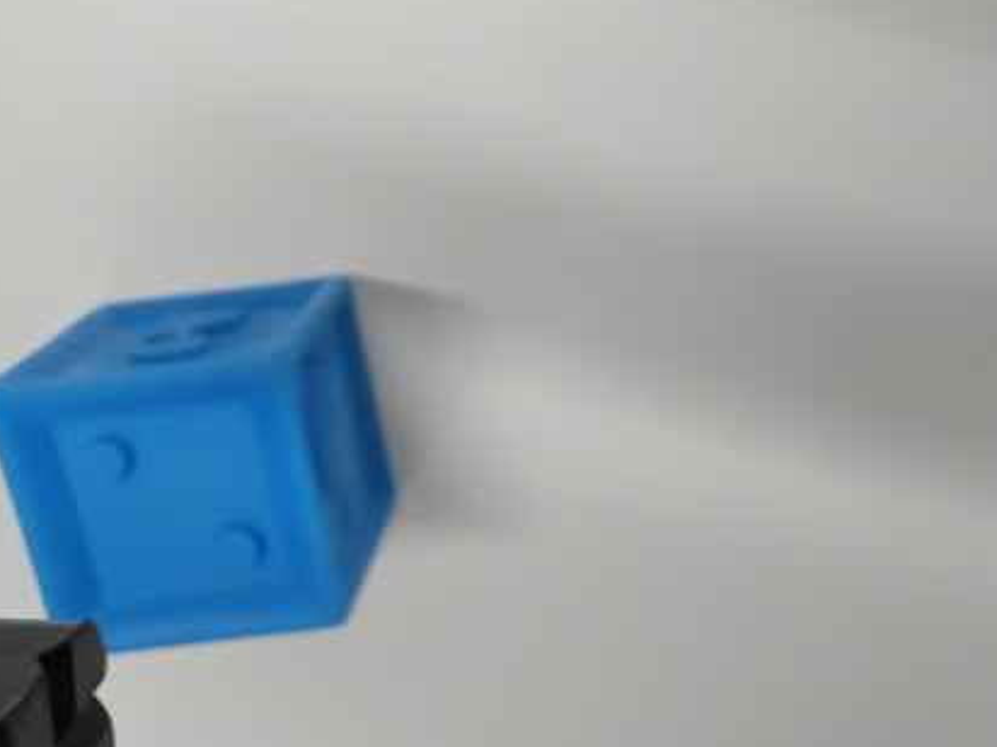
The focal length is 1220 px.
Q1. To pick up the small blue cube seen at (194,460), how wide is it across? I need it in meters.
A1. About 0.071 meters.

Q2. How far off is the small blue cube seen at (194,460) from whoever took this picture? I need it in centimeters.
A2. About 20.5 centimeters.

